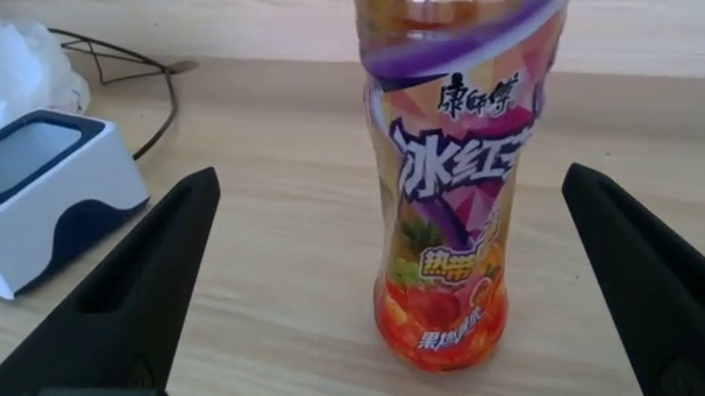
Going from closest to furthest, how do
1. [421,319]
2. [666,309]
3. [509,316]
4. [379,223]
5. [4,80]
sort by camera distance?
[666,309] → [421,319] → [509,316] → [379,223] → [4,80]

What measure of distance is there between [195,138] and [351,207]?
7.76 inches

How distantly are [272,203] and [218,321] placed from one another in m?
0.10

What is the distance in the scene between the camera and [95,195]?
0.995ft

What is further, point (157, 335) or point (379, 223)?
point (379, 223)

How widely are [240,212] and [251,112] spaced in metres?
0.17

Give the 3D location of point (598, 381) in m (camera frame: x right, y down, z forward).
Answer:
(0.112, 0.084, 0.199)

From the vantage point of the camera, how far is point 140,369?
0.08 metres

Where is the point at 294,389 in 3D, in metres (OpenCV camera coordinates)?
(-0.028, 0.092, 0.213)

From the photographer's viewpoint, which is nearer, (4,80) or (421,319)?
(421,319)

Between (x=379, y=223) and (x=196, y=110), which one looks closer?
(x=379, y=223)

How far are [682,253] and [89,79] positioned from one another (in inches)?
26.19

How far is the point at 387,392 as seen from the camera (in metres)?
0.21

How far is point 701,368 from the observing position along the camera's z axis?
0.07 m

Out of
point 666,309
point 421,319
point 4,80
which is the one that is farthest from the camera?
point 4,80

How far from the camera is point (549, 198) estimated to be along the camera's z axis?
30.1 cm

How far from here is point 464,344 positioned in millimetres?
191

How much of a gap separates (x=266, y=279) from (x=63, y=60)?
1.207ft

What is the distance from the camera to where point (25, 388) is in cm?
6.1

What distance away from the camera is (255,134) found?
420mm

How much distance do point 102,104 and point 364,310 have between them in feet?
1.44

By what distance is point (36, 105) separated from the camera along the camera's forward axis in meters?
0.41

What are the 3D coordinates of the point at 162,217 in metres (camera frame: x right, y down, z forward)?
(-0.041, 0.004, 0.096)
